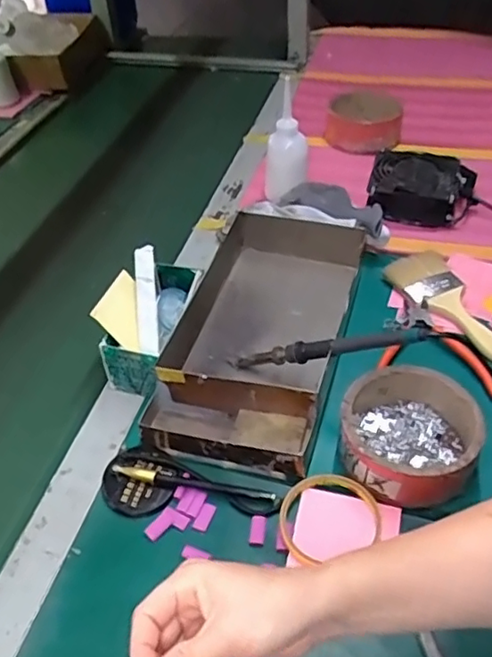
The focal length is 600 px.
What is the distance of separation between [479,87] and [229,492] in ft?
3.422

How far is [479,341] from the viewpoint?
2.175ft

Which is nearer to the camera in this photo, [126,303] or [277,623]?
[277,623]

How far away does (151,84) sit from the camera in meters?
1.285

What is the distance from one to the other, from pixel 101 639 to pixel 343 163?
757 mm

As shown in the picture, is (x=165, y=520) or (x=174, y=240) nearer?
(x=165, y=520)

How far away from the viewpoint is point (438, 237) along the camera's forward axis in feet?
2.652

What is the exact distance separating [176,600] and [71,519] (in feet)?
0.807

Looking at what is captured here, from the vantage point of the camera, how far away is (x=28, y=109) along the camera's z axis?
1.163 m

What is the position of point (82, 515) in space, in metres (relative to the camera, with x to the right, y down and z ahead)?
(-0.146, 0.167, 0.538)

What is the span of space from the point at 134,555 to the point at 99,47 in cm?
109.3

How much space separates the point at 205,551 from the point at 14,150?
2.888 feet

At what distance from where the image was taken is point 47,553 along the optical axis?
51.6 cm

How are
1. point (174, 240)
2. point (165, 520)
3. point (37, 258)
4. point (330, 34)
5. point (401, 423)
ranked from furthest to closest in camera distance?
point (330, 34) > point (174, 240) > point (37, 258) > point (401, 423) > point (165, 520)

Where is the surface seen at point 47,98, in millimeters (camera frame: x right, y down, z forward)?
(-386, -447, 1174)

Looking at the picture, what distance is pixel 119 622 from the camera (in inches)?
18.72

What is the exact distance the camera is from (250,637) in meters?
0.302

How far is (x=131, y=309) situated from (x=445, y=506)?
36.2cm

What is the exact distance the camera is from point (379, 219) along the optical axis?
0.779 m

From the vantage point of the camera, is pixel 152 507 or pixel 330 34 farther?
pixel 330 34

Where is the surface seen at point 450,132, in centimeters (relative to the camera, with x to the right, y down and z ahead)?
(35.3, -33.7, 104.6)

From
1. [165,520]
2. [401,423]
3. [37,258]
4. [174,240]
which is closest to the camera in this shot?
[165,520]

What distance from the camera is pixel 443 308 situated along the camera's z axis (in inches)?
27.44
